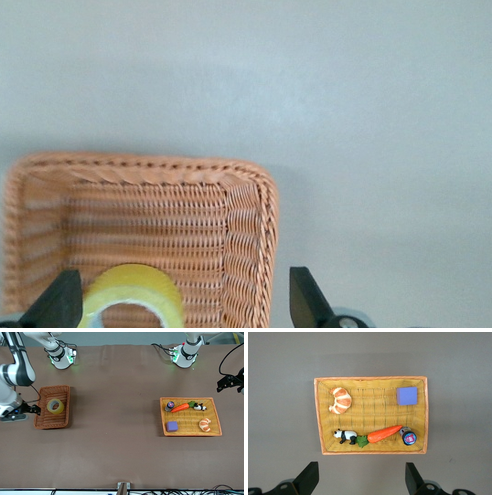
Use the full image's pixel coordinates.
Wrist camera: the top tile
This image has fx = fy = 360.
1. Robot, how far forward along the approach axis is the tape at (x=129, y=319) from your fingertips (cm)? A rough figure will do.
Around 19 centimeters to go.
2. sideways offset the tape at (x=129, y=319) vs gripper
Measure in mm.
Roughly 70 millimeters left for the tape at (x=129, y=319).
